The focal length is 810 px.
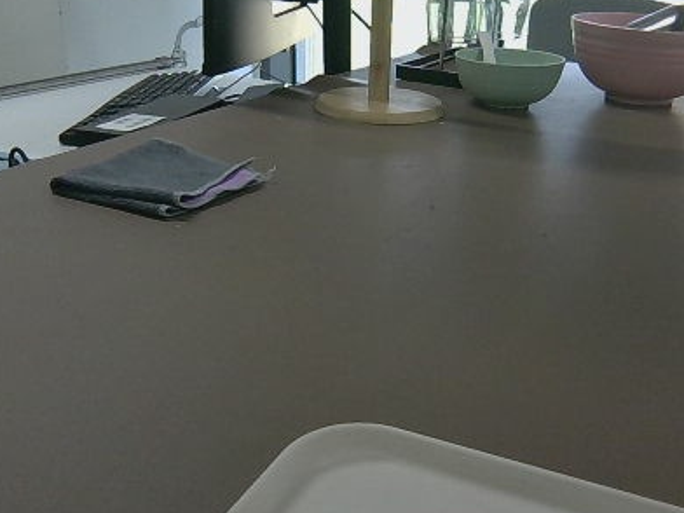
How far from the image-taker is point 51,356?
410 mm

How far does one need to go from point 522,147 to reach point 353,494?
564 millimetres

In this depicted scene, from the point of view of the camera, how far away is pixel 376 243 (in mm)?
559

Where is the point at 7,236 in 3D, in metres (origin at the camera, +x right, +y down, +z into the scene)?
(-0.225, -0.014, 0.558)

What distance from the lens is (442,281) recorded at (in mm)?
502

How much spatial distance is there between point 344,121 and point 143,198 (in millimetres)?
339

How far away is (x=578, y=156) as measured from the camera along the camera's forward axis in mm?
776

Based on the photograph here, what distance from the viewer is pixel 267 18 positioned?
1043mm

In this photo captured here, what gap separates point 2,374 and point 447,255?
281mm

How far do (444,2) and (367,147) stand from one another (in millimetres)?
495

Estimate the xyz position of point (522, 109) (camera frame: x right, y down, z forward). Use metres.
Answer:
(0.218, -0.178, 0.970)

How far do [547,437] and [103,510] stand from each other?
0.605 feet

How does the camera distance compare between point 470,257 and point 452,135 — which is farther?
point 452,135

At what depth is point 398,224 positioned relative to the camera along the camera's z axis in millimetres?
593

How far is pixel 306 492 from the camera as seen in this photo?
31.0cm

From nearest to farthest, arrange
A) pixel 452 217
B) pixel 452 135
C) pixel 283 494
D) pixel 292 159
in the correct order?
pixel 283 494 < pixel 452 217 < pixel 292 159 < pixel 452 135

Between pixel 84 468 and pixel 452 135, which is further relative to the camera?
pixel 452 135

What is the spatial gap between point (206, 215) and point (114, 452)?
28.8cm

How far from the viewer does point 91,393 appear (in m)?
0.380

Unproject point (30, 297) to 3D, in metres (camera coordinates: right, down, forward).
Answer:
(-0.178, 0.023, 0.473)

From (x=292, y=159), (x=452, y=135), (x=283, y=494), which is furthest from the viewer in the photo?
(x=452, y=135)

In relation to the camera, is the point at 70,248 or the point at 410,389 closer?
the point at 410,389

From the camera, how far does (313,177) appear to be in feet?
2.289
